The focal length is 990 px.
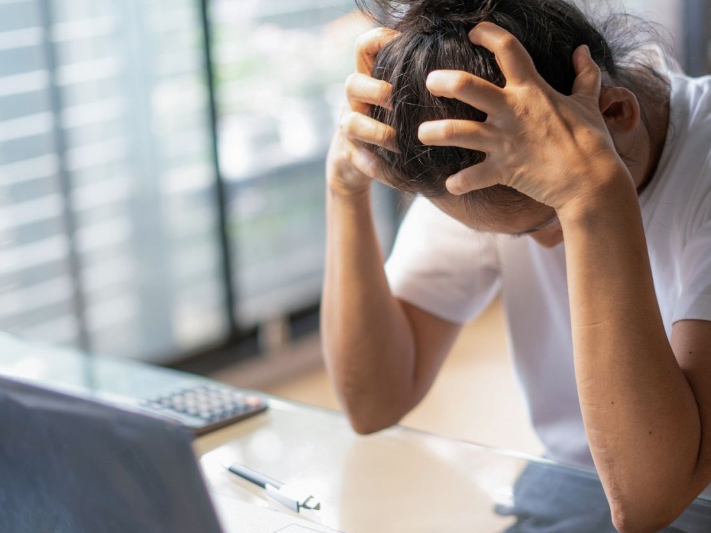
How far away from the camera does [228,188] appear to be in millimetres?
2567

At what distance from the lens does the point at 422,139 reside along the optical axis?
2.49ft

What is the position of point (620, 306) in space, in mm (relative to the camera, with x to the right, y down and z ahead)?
(207, 31, 767)

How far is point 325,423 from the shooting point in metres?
1.05

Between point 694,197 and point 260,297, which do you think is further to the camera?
point 260,297

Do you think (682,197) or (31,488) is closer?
(31,488)

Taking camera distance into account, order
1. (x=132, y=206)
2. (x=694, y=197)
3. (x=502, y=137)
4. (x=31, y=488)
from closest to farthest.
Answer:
(x=31, y=488)
(x=502, y=137)
(x=694, y=197)
(x=132, y=206)

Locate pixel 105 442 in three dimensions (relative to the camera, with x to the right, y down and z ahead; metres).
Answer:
(-0.13, 0.09, 0.52)

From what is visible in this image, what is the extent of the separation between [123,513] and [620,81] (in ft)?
1.94

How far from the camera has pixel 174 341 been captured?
252cm

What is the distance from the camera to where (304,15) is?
2666 mm

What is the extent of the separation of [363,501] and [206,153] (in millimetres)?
1736

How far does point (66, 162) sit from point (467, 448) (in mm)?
1486

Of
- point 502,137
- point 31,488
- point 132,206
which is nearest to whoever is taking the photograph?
point 31,488

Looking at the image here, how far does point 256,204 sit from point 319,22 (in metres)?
0.53

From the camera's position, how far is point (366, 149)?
861mm

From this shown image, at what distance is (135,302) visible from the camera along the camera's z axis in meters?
2.41

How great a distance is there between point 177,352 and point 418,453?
164cm

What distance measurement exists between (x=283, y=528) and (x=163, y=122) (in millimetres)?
1731

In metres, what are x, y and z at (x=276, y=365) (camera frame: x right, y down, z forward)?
(-0.22, 0.27, 2.70)

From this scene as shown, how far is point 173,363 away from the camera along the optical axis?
8.25 ft

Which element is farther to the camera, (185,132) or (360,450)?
(185,132)

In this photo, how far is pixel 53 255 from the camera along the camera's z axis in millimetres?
2216
